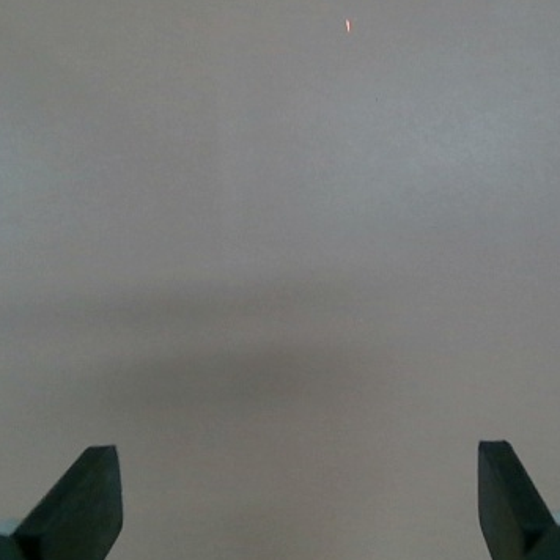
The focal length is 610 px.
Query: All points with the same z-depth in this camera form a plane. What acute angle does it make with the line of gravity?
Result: 79 deg
